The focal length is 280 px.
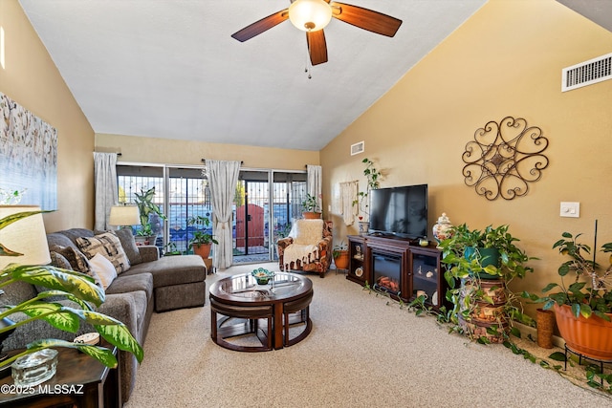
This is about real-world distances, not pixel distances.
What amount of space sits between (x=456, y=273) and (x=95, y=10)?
13.6 feet

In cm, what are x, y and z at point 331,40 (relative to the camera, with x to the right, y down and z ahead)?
(29, -190, 326)

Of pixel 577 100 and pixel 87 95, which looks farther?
pixel 87 95

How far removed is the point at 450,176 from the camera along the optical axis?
3494 millimetres

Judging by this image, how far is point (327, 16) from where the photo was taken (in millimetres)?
1896

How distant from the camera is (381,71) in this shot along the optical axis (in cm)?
389

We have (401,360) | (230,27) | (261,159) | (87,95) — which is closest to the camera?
(401,360)

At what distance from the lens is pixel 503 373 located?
6.94 ft

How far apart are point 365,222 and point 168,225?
143 inches

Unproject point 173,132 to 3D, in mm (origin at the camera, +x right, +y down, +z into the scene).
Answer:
(-2362, -1279, 5008)

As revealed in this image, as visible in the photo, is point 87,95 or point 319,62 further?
point 87,95

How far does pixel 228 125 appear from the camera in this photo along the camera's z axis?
495 cm

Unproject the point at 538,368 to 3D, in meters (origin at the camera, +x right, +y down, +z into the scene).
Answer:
(1.80, 1.27, 2.17)

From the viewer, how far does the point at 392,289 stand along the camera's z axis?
3.78 m

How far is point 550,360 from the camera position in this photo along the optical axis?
227cm

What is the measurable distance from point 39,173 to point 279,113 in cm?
318

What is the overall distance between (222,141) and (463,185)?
4.28 m

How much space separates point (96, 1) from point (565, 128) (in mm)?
4338

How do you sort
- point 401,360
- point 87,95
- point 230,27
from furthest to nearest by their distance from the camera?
1. point 87,95
2. point 230,27
3. point 401,360

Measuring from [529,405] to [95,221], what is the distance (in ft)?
18.9

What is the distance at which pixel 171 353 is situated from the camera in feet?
7.79

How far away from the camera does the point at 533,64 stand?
8.80 ft
